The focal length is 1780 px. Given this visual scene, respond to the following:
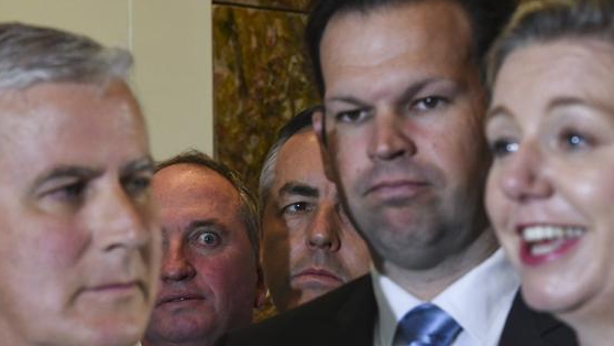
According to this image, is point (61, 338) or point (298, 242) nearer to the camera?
point (61, 338)

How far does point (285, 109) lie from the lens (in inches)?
226

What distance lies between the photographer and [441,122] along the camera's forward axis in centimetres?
309

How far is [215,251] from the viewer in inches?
166

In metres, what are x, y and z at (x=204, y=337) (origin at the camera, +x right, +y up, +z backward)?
(-0.24, -0.38, -4.11)

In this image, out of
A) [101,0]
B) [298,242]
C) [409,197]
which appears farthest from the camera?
[101,0]

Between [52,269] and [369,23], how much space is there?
0.84 metres

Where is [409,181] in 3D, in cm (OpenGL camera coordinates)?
(18, -1, -304)

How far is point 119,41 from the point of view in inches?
215

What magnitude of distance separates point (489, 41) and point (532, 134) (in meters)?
0.66

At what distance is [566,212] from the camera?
8.37 ft

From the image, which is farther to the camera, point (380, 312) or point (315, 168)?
point (315, 168)

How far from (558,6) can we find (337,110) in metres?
0.57

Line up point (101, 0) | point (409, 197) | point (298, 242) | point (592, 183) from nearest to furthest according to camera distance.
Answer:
point (592, 183)
point (409, 197)
point (298, 242)
point (101, 0)

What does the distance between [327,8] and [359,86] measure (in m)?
0.24

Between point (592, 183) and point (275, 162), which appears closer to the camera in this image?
point (592, 183)

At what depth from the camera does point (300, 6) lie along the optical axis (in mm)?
5752

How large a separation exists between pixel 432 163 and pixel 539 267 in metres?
0.51

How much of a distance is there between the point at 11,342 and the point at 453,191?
0.83 meters

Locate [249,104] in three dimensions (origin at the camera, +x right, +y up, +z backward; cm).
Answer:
(-18, 22, -567)

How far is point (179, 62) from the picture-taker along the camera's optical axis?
18.2 ft

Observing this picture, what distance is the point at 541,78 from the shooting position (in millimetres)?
2620

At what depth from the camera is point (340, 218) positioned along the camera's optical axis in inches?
162
